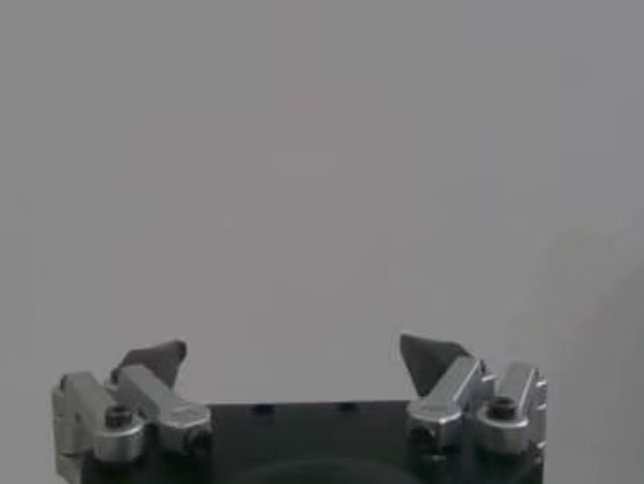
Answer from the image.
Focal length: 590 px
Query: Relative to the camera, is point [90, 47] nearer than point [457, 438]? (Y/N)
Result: N
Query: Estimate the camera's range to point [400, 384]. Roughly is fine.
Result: 0.47 meters
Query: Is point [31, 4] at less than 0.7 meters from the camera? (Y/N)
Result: Y
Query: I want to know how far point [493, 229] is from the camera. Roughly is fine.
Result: 0.50 meters
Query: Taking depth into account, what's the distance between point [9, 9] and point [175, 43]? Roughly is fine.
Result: 0.15 meters
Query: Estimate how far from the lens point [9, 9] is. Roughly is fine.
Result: 0.48 meters
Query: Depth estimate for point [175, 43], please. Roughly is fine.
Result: 0.49 meters
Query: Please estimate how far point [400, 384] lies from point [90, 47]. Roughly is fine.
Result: 0.38 meters
